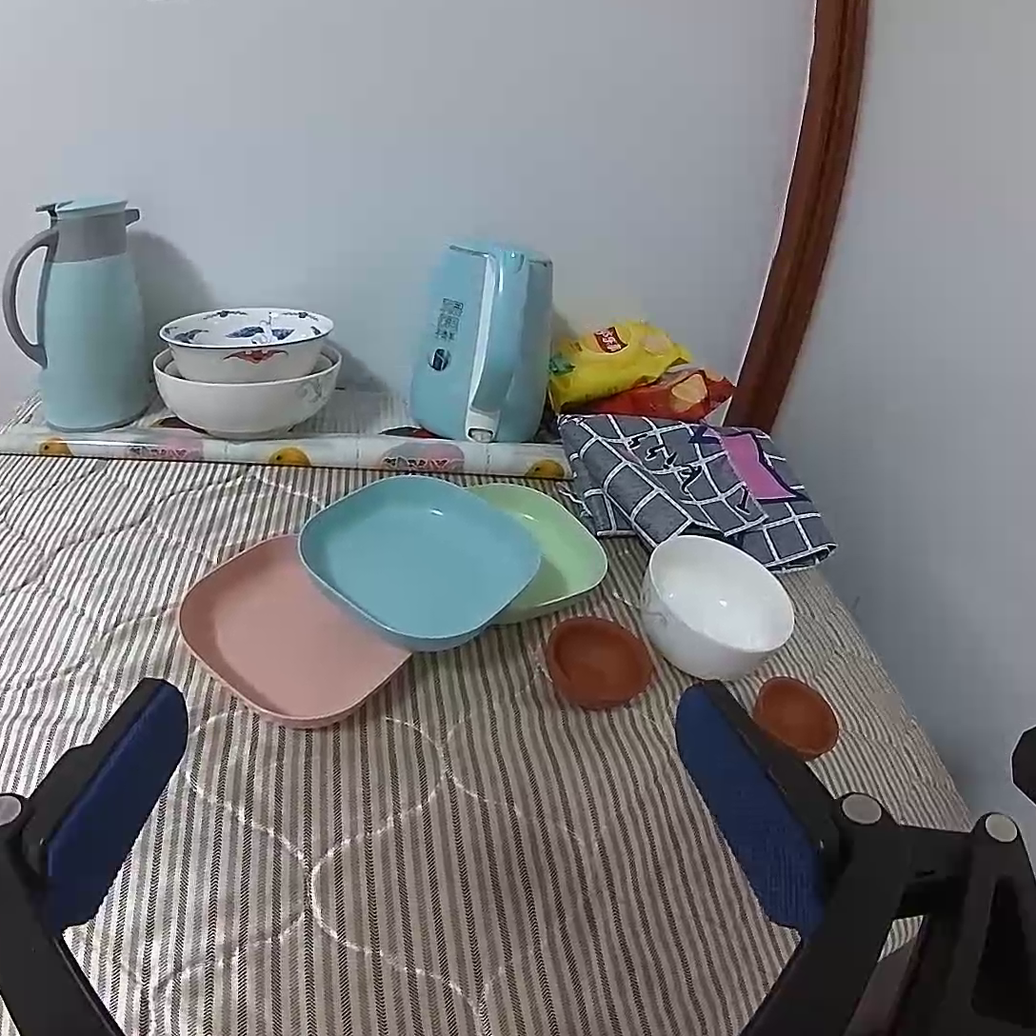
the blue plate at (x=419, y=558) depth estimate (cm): 39.6
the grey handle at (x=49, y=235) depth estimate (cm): 42.6
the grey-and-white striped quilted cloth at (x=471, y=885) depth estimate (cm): 25.4
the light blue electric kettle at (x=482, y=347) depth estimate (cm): 50.7
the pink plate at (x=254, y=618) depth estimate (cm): 37.3
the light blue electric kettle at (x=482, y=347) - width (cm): 13.2
